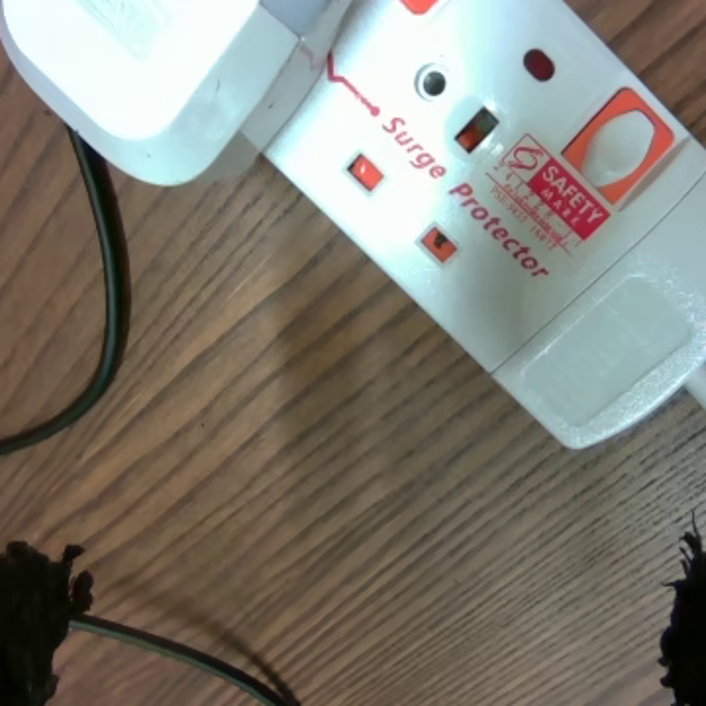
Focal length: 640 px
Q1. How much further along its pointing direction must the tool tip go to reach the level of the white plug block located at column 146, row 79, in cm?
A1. Around 4.2 cm

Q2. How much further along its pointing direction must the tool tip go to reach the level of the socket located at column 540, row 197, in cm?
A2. Around 6.1 cm

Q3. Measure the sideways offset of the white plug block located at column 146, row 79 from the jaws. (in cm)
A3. Left by 3.8 cm

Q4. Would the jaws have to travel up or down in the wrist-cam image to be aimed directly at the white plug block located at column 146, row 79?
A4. Up

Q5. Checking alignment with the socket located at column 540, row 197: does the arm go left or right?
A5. Right

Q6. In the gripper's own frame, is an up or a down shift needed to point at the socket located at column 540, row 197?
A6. Up

